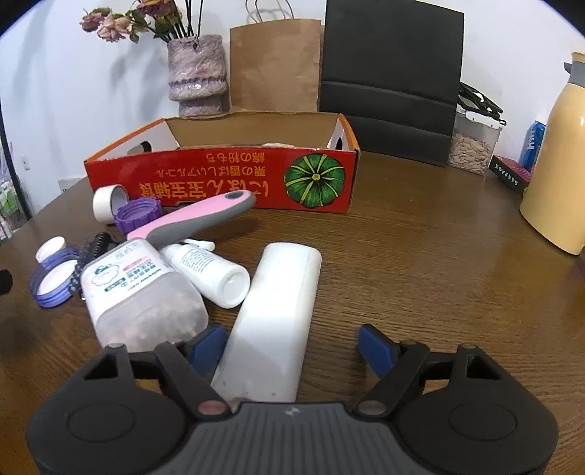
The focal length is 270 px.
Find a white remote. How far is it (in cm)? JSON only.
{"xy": [260, 365], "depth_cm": 12.0}
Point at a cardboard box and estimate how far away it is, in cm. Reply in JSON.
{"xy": [177, 160], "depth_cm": 24.7}
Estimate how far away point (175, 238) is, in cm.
19.8
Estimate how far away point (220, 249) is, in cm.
23.3
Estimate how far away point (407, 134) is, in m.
0.427
